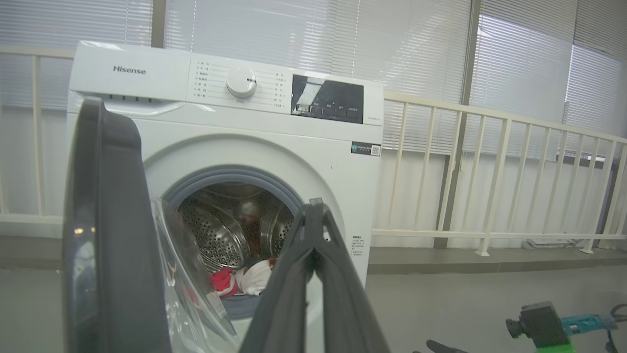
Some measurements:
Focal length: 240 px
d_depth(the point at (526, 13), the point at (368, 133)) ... 111.3 centimetres.
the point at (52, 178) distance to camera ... 100.9 centimetres.
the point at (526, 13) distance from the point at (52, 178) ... 301.2 centimetres.
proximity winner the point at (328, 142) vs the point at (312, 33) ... The point at (328, 142).
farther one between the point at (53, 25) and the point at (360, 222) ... The point at (53, 25).
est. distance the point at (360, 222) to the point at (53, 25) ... 164.4 centimetres.
